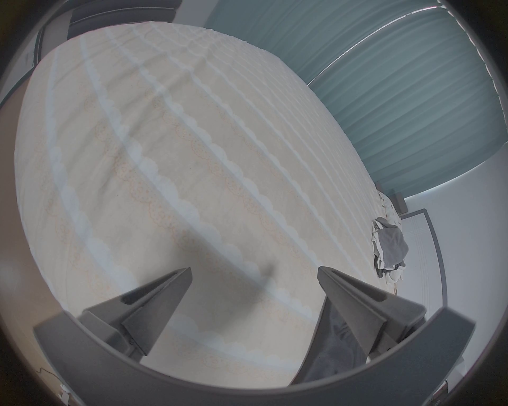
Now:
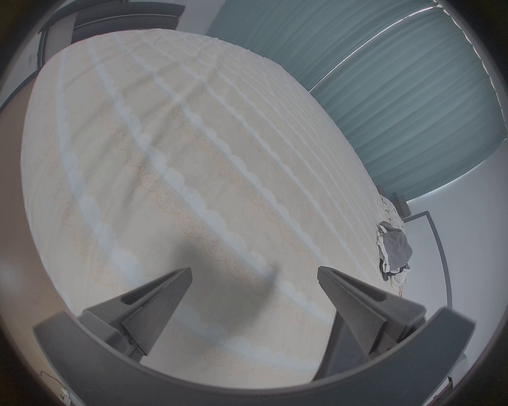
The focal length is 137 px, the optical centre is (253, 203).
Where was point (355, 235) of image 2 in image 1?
[348, 230]
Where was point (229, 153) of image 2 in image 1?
[209, 142]
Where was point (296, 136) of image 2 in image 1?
[287, 126]
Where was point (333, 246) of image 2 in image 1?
[323, 241]
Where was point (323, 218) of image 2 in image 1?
[312, 212]
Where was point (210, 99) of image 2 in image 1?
[195, 89]
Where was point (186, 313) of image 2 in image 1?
hidden
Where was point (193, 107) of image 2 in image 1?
[175, 96]
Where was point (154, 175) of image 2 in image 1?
[129, 165]
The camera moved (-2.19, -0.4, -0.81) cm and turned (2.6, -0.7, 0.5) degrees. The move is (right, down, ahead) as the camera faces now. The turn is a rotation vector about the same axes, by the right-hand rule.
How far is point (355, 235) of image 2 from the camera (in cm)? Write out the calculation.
Match in image 1: (348, 230)
Lens distortion: too large to triangulate
Depth ~ 30.5 cm
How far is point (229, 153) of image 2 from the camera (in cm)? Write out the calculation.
Match in image 1: (209, 142)
Lens distortion: too large to triangulate
Depth ~ 16.4 cm
